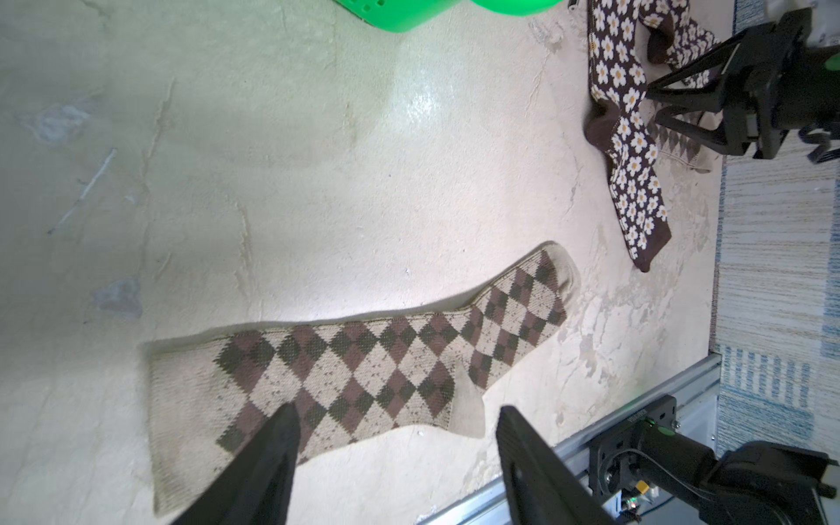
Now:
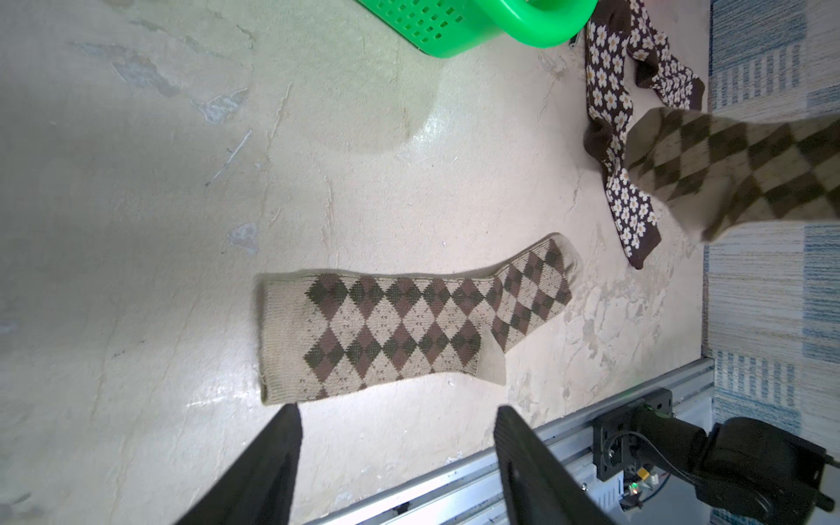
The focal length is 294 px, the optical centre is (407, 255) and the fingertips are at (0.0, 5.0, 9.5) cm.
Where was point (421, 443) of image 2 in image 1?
[384, 506]
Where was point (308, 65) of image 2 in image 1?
[199, 51]
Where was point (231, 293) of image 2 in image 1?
[104, 374]
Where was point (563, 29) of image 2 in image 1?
out of view
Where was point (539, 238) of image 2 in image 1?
[528, 250]
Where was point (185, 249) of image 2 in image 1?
[24, 326]
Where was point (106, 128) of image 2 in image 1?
out of view
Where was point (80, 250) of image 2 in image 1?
out of view
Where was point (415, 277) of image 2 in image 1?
[369, 319]
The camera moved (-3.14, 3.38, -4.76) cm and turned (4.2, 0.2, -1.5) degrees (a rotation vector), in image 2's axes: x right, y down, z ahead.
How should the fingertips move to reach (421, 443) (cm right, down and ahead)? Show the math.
In image 1: (384, 506)
Lens distortion: small
Corrected for the turn = (384, 506) rotated by (-4.2, -0.2, 1.5) degrees = (374, 545)
Shift in y = 545 - 443 = 102 px
Pixels from centre = 545 - 255 = 290 px
Depth = (focal length * move down - pixels from centre * move ahead) / shift = (294 * 3.38 - 290 * (-4.76)) / 102 = (993.72 - (-1380.4)) / 102 = 2374.12 / 102 = 23.3 cm
Right of the camera: about 1.1 cm
Down from the camera: about 14.0 cm
Offset = (right, down, depth) - fingertips = (1.1, 14.0, 23.3) - (0.0, 5.0, 9.5) = (1.1, 9.0, 13.8) cm
Between the fingers? no
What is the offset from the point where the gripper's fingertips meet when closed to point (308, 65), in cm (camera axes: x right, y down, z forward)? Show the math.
In image 1: (199, 51)
Lens distortion: small
Corrected for the turn = (199, 51) rotated by (-4.2, -0.2, 1.5) degrees = (212, 76)
Shift in x = 212 - 308 = -96 px
Pixels from centre = 212 - 407 = -195 px
Depth = (focal length * move right - pixels from centre * move ahead) / shift = (294 * (-3.14) - (-195) * (-4.76)) / (-96) = (-923.16 - 928.2) / (-96) = -1851.36 / (-96) = 19.3 cm
Right of the camera: about -6.5 cm
Down from the camera: about -11.7 cm
Offset = (right, down, depth) - fingertips = (-6.5, -11.7, 19.3) - (0.0, 5.0, 9.5) = (-6.5, -16.7, 9.8) cm
Between the fingers? no
